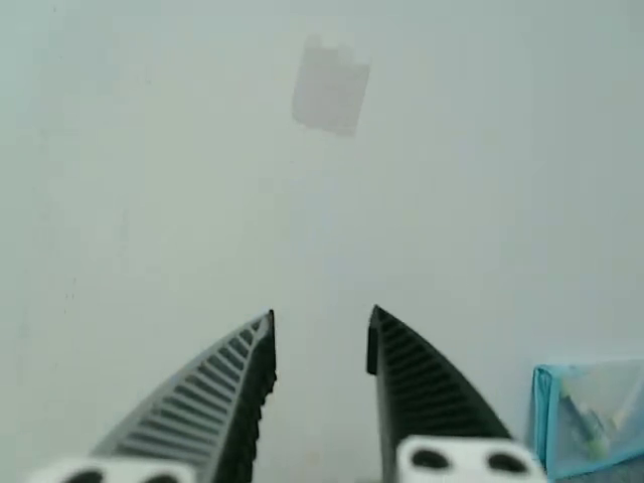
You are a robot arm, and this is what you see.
[request] What depth does the camera see pixel (x=238, y=309) at?
[reply] Roughly 320 millimeters.
